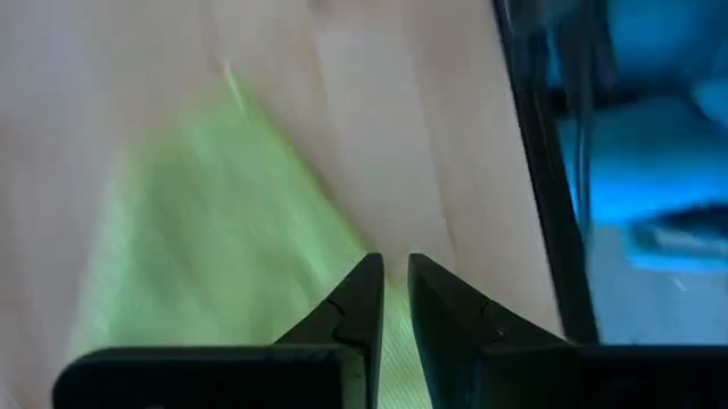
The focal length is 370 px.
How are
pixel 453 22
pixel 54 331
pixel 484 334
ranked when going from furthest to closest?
pixel 453 22
pixel 54 331
pixel 484 334

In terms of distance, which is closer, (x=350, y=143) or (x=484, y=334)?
(x=484, y=334)

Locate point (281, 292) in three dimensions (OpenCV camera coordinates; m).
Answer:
(-0.034, 0.034, 0.148)

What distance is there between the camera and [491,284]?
172mm

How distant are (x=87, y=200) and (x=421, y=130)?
135 mm

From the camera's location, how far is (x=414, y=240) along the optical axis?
0.164 m

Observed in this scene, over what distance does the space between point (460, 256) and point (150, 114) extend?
141mm

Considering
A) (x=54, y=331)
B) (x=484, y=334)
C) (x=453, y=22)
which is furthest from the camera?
(x=453, y=22)

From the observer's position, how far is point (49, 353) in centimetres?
12.7

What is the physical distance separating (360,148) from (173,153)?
7.4 cm

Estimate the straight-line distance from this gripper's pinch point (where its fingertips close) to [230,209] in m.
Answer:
0.075

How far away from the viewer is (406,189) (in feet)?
0.538

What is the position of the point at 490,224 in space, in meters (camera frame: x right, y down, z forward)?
(0.059, 0.008, 0.174)

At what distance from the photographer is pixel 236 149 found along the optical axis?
14.6 centimetres

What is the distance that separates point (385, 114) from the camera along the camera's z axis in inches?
6.42

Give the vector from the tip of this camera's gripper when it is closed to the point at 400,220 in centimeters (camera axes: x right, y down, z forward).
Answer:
(0.5, -1.3, 5.3)

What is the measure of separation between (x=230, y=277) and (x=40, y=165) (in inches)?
3.02

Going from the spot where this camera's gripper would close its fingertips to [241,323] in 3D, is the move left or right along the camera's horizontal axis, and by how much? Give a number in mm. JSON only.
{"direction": "left", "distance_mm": 59}

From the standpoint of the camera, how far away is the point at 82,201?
0.132m

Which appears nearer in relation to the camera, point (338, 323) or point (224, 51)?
point (338, 323)

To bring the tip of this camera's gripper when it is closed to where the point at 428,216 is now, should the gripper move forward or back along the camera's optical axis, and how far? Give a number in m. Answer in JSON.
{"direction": "forward", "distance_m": 0.057}

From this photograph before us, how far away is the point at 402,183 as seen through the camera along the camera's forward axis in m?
0.164

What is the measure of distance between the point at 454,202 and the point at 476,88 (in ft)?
0.185

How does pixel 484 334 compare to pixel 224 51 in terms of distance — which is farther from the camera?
pixel 224 51

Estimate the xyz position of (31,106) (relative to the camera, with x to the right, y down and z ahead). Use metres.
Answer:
(-0.119, -0.036, 0.129)

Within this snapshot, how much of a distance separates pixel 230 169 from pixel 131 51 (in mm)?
57

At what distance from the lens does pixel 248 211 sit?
0.146 m
